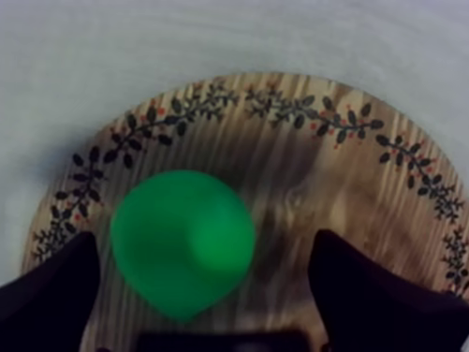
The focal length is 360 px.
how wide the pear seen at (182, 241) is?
~6.8cm.
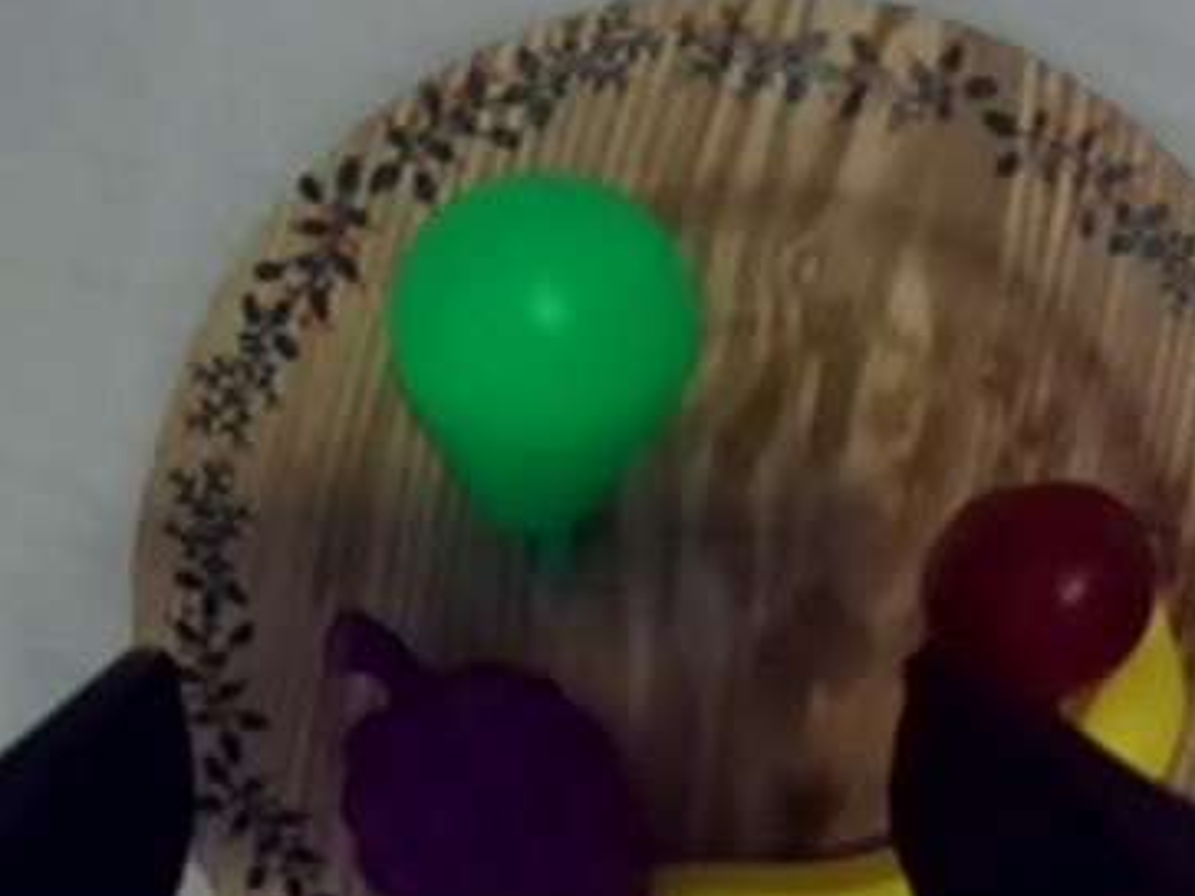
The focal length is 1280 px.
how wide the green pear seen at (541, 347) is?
~7.1cm.
